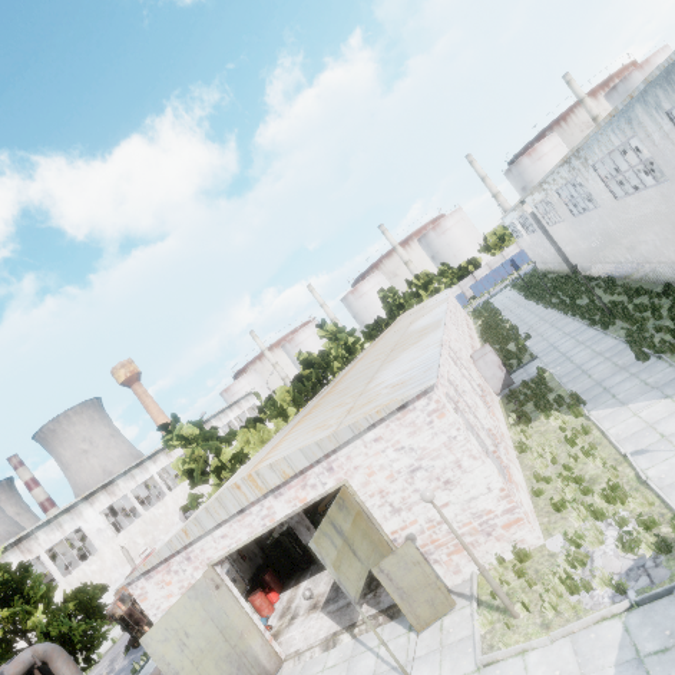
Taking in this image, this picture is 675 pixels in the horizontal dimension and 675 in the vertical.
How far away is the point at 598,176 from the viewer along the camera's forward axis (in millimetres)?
22380

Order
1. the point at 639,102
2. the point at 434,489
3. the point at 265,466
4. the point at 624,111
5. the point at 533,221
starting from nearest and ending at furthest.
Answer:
the point at 434,489 < the point at 265,466 < the point at 639,102 < the point at 624,111 < the point at 533,221

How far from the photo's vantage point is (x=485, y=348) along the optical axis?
26718 mm

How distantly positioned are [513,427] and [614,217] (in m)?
13.1

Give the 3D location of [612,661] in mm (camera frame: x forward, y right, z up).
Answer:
(7761, 4716, -5596)

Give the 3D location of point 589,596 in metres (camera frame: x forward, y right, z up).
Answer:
(9.24, 5.11, -5.31)

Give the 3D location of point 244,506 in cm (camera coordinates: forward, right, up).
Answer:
(1329, -279, -506)

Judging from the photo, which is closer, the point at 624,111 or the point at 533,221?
the point at 624,111

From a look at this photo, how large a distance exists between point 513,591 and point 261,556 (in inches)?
517

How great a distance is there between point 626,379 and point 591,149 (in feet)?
35.2

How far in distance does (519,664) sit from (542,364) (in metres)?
18.1

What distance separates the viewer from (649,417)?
1375 cm

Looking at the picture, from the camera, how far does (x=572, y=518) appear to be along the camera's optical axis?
11.8 m

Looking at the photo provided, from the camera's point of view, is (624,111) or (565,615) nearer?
(565,615)

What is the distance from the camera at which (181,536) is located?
552 inches

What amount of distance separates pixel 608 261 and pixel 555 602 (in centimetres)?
2578

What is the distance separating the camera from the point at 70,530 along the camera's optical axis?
1424 inches

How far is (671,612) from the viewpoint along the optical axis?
7.91m

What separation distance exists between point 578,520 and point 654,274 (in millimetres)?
18002

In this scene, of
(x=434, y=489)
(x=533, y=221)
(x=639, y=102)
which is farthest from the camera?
(x=533, y=221)

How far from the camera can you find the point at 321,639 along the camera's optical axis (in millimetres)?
13901

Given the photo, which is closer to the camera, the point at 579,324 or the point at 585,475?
the point at 585,475

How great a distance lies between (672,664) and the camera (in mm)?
7133
